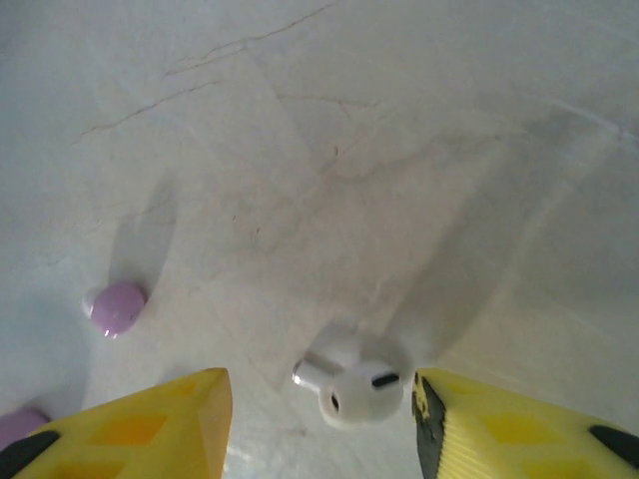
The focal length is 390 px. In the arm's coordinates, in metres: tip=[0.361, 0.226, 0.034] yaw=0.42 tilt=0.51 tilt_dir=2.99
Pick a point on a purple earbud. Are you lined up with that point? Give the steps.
Purple earbud: at (118, 306)
Where the gripper would land: (333, 373)
Error right in the picture ≈ -0.081 m
Error up in the picture ≈ 0.005 m
Picture right, in the arm's axes = (cos(yaw), sin(yaw)) = (cos(0.42), sin(0.42)) = (0.913, 0.408)
Picture up, in the arm's axes = (-sin(yaw), cos(yaw)) = (-0.408, 0.913)
Move = error right * picture right + error up * picture up = -0.081 * (0.913, 0.408) + 0.005 * (-0.408, 0.913) = (-0.076, -0.028) m
Goal = tip + move = (0.361, 0.226) + (-0.076, -0.028) = (0.285, 0.198) m
Distance to move = sqrt((-0.076)^2 + (-0.028)^2) = 0.081 m
Lined up (within 0.02 m)? 0.081 >= 0.02, so no
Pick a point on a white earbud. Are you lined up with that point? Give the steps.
White earbud: at (352, 384)
Where the gripper would land: (333, 373)
Error right in the picture ≈ 0.005 m
Error up in the picture ≈ -0.001 m
Picture right, in the arm's axes = (cos(yaw), sin(yaw)) = (cos(0.42), sin(0.42)) = (0.913, 0.408)
Picture up, in the arm's axes = (-sin(yaw), cos(yaw)) = (-0.408, 0.913)
Move = error right * picture right + error up * picture up = 0.005 * (0.913, 0.408) + (-0.001) * (-0.408, 0.913) = (0.005, 0.001) m
Goal = tip + move = (0.361, 0.226) + (0.005, 0.001) = (0.366, 0.227) m
Distance to move = sqrt(0.005^2 + 0.001^2) = 0.005 m
Lined up (within 0.02 m)? 0.005 < 0.02, so yes
